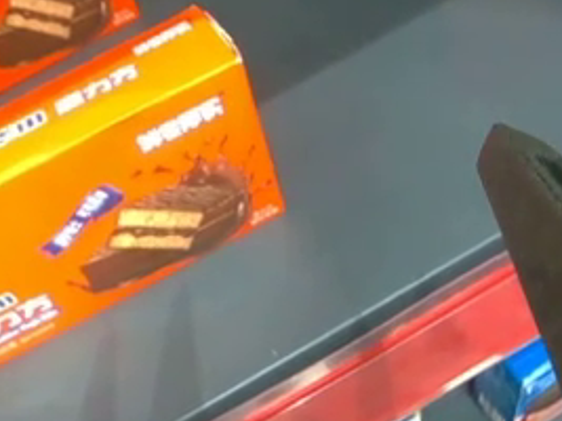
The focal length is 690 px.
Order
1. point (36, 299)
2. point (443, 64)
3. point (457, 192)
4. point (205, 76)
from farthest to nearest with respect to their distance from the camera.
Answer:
1. point (443, 64)
2. point (457, 192)
3. point (36, 299)
4. point (205, 76)

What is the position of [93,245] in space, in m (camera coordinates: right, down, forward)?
(-0.076, 0.014, 0.275)

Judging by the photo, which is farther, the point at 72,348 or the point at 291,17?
the point at 291,17

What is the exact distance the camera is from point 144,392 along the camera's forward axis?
288 millimetres

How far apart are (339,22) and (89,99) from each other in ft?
0.65

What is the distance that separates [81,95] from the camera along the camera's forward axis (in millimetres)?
244

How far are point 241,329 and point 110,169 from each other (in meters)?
0.09

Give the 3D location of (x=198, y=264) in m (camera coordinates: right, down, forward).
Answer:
(-0.038, 0.025, 0.319)

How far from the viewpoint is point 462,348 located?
0.30m

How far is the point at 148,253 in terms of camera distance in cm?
29.7

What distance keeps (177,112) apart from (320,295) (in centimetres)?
10.5

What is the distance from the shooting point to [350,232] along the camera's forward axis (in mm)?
318

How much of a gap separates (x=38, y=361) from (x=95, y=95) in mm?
133

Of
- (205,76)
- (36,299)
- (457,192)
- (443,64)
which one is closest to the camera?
(205,76)

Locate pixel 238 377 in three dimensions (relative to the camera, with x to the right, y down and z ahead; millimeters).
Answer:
(-18, 68, 286)

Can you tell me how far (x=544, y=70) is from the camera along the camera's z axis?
0.35 metres

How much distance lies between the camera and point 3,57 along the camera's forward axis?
0.40 m

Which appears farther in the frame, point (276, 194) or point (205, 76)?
point (276, 194)

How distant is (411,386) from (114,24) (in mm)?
278

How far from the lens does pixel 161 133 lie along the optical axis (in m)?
0.25

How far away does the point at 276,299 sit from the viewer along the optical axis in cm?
30.4

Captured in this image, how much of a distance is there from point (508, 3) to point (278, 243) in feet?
0.60

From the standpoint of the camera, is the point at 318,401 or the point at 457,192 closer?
the point at 318,401
